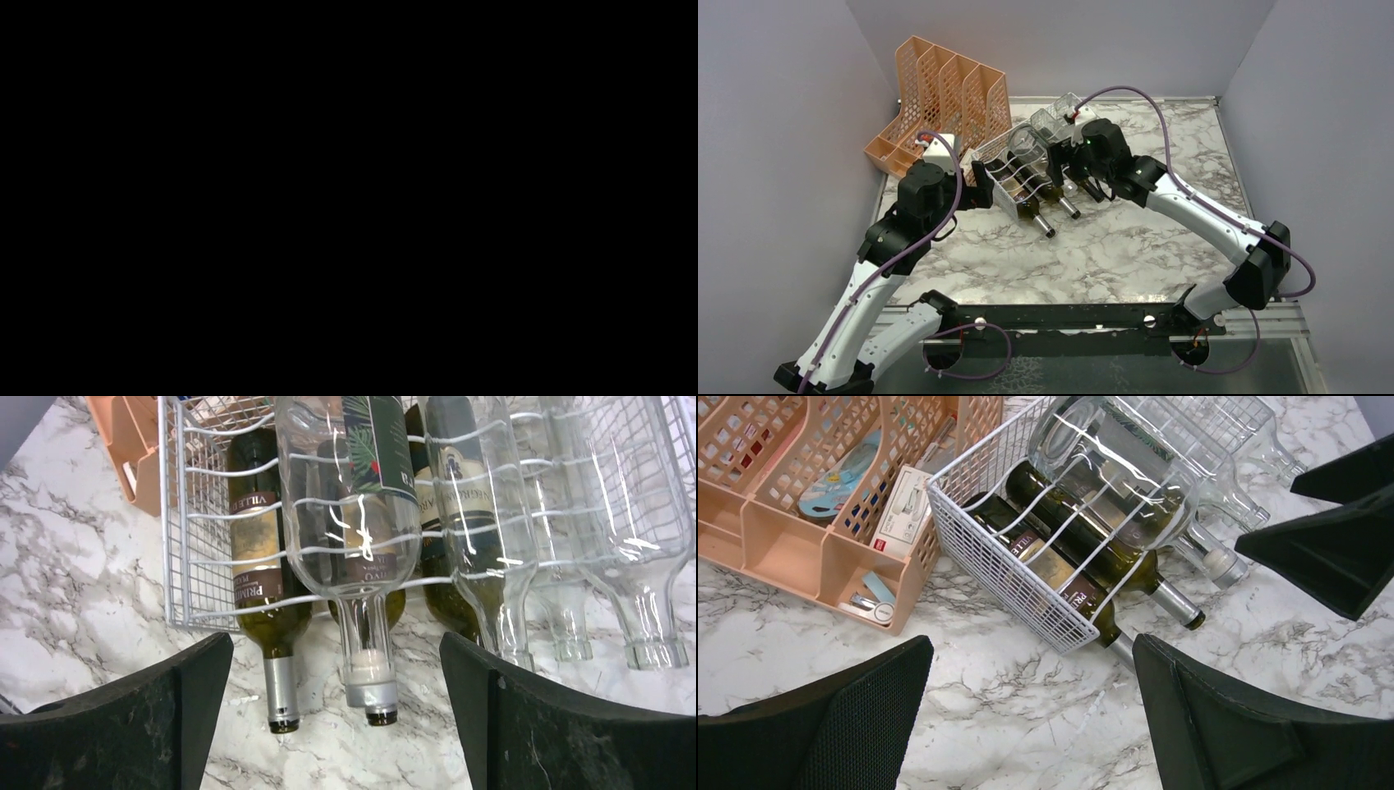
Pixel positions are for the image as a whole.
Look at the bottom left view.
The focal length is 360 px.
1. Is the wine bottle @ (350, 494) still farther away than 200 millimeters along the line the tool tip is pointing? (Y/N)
N.
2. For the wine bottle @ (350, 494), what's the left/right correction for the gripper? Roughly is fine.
5 millimeters to the right.
